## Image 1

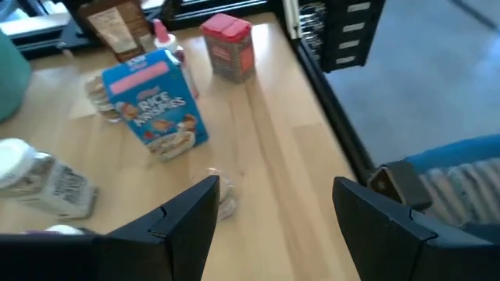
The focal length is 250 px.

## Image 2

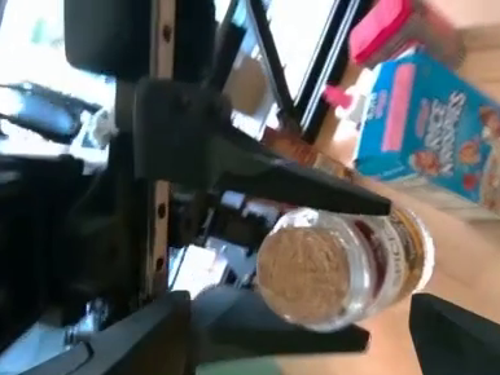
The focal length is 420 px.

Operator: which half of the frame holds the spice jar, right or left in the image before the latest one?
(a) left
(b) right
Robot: a
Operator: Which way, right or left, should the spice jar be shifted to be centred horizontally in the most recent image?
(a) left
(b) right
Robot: a
